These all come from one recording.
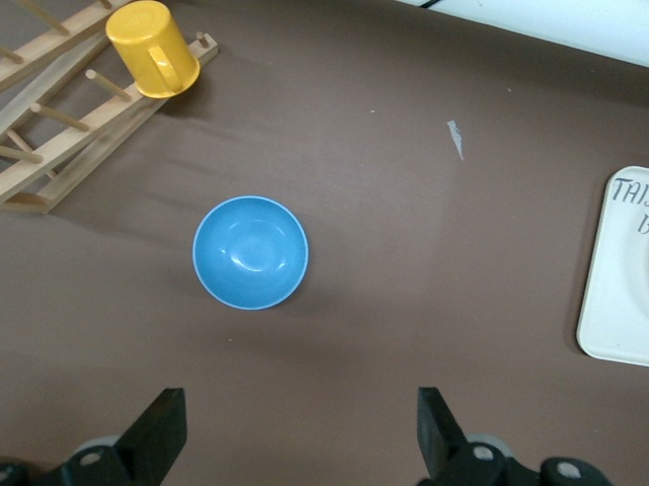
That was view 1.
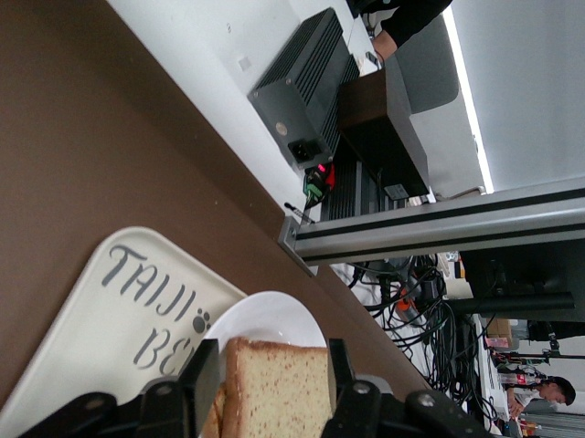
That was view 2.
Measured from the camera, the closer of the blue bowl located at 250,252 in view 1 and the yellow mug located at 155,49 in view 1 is the yellow mug.
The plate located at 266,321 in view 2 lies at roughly 13.0 inches from the camera.
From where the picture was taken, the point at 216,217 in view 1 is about 18.2 inches away.
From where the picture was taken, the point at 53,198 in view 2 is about 8.4 inches away.
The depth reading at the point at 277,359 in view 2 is 11.2 inches.
